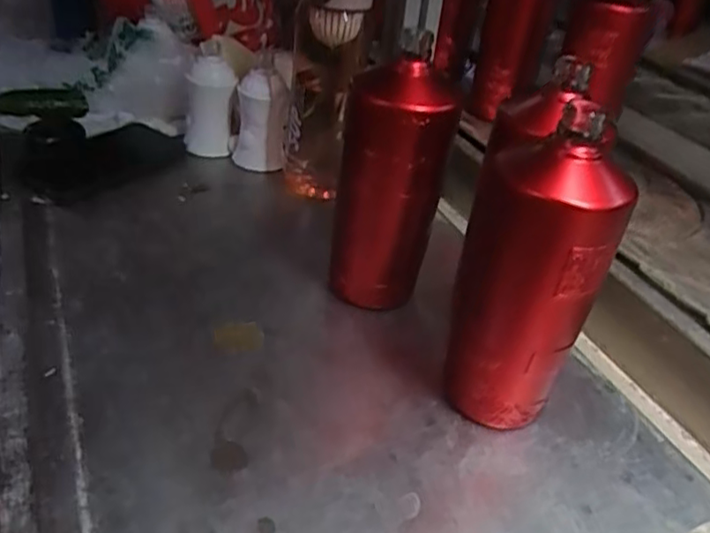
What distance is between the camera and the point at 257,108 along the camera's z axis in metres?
0.76

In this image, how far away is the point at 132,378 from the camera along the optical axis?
1.516 feet

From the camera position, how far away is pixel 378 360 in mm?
502

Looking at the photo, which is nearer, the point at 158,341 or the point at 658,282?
the point at 158,341

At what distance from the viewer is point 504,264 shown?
411mm

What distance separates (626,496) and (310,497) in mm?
206

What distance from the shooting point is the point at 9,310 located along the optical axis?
0.48 meters

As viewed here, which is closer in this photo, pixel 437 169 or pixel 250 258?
pixel 437 169

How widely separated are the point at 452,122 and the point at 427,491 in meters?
0.26

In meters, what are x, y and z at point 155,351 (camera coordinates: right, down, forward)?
(-0.150, 0.064, 0.482)

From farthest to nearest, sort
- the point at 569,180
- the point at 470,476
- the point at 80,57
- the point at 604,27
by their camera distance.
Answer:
the point at 80,57
the point at 604,27
the point at 470,476
the point at 569,180

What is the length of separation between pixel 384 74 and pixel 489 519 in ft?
1.06

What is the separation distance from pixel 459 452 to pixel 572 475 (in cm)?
7.6

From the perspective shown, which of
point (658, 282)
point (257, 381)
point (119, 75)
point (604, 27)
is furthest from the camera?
point (119, 75)

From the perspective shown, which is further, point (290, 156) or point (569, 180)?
point (290, 156)

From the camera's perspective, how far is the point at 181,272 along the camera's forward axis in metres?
0.57

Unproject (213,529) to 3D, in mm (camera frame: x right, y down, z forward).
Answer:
(-80, 147, 360)

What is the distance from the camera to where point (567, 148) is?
0.37 meters

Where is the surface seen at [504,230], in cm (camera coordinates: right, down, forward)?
(9.6, -2.3, 41.1)

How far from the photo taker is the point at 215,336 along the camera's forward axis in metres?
0.52

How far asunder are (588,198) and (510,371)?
128mm

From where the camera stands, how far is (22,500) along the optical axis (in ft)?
1.16

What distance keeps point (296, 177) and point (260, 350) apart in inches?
12.57
